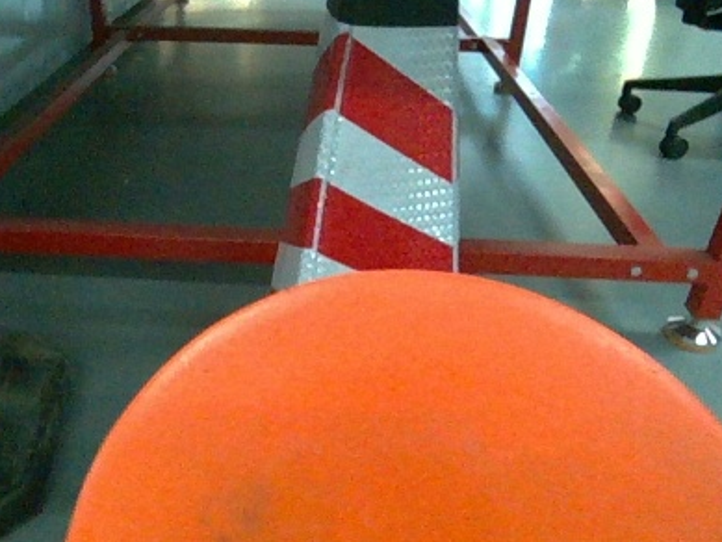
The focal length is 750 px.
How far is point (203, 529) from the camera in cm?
6.7

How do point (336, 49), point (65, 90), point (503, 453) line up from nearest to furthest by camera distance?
point (503, 453)
point (336, 49)
point (65, 90)

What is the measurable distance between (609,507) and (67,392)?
969 mm

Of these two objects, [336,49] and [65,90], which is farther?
[65,90]

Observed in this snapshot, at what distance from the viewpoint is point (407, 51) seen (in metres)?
0.665

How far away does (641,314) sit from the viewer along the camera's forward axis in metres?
1.263

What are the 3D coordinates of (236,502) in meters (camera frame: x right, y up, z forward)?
(-0.012, -0.021, 0.068)

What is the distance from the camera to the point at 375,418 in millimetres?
71

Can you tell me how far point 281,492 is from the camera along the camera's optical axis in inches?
2.68

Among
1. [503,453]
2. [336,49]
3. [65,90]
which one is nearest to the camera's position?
[503,453]

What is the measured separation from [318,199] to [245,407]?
0.634 meters

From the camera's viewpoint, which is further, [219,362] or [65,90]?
[65,90]

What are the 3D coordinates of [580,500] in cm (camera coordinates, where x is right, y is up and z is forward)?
(1.9, -2.1, 6.9)

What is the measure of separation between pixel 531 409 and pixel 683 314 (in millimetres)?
1302

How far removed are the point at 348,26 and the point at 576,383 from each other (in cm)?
61.8

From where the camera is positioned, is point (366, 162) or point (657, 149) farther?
point (657, 149)

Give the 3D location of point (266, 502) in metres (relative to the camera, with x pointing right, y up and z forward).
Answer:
(-0.009, -0.021, 0.068)

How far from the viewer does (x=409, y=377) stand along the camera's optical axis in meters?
0.075

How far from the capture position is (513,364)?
77mm

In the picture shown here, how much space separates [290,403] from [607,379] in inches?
1.25

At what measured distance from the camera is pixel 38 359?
0.927 metres

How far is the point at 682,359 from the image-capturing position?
1157 millimetres
